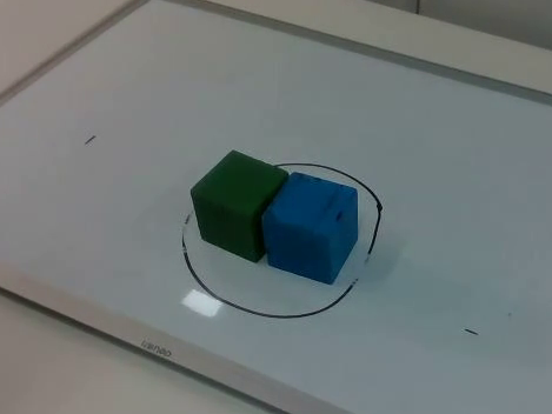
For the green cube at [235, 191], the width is 2.0 inches.
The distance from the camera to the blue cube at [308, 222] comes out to 18.3 inches.
